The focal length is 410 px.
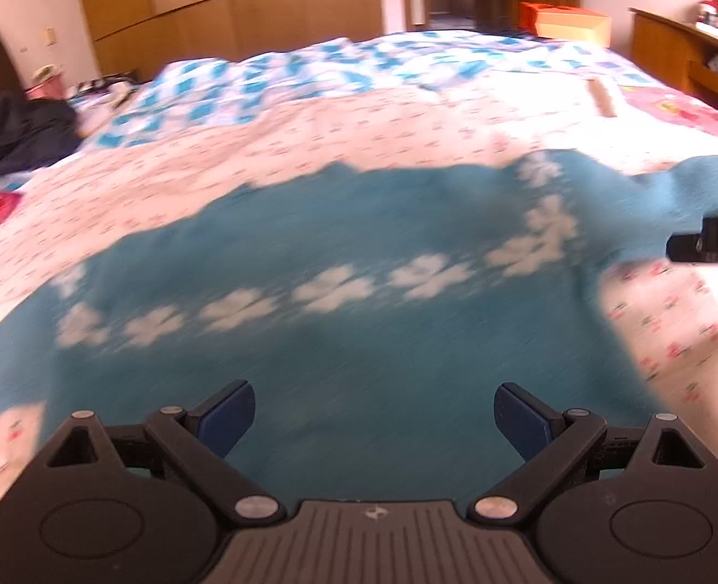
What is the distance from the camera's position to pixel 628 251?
0.873 feet

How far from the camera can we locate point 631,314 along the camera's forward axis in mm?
262

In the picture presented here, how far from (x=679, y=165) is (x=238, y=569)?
0.509 metres

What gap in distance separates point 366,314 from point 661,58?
64.32 inches

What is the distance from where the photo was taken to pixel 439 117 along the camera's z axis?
1.568ft

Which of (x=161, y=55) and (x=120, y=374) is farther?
(x=161, y=55)

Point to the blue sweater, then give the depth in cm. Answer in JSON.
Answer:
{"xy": [350, 350], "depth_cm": 25.7}

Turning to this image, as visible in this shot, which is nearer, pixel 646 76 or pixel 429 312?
pixel 429 312

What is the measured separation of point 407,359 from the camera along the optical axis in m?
0.249

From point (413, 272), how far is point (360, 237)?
0.059 meters

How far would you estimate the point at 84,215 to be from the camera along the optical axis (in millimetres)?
463

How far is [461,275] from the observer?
29.5cm

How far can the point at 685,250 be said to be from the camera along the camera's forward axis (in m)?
0.171

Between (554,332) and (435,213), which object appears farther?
(435,213)

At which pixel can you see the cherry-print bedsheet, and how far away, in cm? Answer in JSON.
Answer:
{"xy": [317, 142], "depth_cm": 48.7}

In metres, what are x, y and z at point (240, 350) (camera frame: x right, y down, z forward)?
(-0.080, 0.039, 0.266)

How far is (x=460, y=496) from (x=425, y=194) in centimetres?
26.9

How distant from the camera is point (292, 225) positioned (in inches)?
14.12

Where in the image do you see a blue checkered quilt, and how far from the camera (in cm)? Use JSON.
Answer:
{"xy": [285, 76], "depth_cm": 76.5}

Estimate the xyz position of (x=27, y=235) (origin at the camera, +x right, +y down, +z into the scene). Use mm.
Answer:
(-479, -81, 440)
